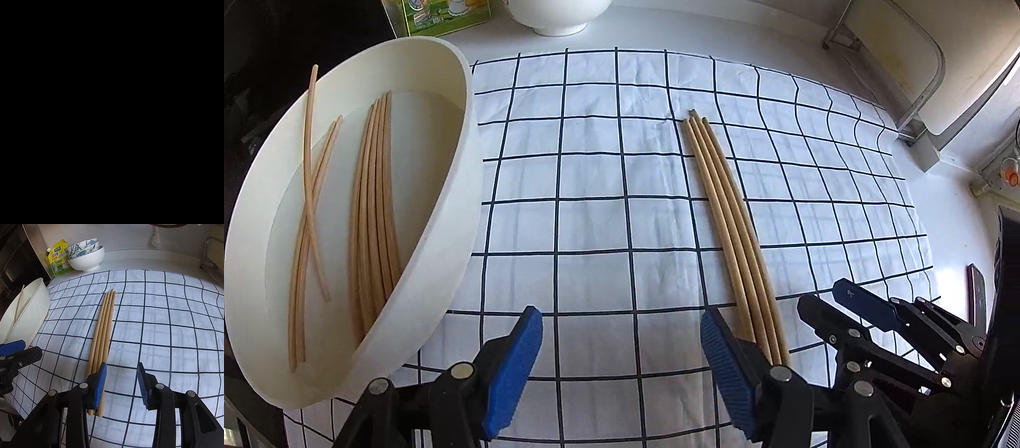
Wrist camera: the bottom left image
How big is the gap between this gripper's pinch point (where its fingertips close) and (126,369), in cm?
1.7

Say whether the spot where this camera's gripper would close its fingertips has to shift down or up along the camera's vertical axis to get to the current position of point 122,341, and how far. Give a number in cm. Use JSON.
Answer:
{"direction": "up", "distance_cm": 3.5}

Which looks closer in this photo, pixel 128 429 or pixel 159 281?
pixel 128 429

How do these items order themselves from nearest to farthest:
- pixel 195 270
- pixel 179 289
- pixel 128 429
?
pixel 128 429 < pixel 179 289 < pixel 195 270

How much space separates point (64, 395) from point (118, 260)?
0.45 meters

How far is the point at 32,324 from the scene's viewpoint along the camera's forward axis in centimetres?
19.5

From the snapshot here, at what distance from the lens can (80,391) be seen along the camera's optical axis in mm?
70

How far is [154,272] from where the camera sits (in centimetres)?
20.2

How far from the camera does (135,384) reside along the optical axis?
0.13m

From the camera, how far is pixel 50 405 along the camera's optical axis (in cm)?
5.2

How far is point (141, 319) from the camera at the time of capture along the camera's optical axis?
0.18m

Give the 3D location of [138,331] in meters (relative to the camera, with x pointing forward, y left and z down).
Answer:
(0.167, -0.042, -0.008)

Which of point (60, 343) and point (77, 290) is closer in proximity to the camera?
point (60, 343)

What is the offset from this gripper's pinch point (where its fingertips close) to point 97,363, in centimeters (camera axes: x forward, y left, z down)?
(2.5, 3.4, -0.3)

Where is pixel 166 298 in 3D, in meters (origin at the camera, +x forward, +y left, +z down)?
(0.188, -0.110, -0.078)

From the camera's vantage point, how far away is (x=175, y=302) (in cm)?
17.9

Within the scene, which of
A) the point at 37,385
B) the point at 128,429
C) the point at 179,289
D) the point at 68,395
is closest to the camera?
the point at 68,395

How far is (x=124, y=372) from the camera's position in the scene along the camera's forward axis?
0.14 m

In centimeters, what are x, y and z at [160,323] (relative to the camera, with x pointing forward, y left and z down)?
(16.4, -8.2, -2.2)

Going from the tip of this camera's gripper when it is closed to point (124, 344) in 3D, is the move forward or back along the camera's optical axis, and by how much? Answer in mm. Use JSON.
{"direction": "forward", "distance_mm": 34}

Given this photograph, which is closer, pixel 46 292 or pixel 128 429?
pixel 128 429

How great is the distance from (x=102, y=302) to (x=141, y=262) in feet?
0.79

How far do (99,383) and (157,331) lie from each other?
0.12m

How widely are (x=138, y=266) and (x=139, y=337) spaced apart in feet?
0.86

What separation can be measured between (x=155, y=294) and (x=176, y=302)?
0.05m

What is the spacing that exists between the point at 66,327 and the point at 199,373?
0.831ft

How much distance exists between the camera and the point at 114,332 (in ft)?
0.58
